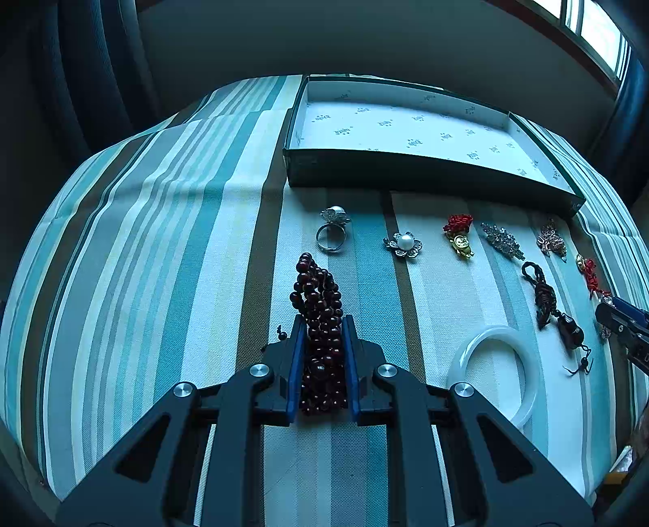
I'd like the distance from the camera to the point at (377, 203). In centimeters, please.
=> 18.1
Estimate depth: the point at (282, 68). In centimeters, please.
=> 57.5
Compute the depth of the point at (524, 330) in camera coordinates. In centimeters, please.
=> 12.4
